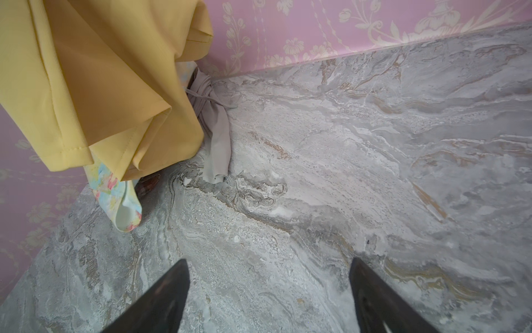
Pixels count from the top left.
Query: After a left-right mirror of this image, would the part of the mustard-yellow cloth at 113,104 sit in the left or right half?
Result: right
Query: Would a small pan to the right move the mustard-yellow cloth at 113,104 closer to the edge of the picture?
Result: yes
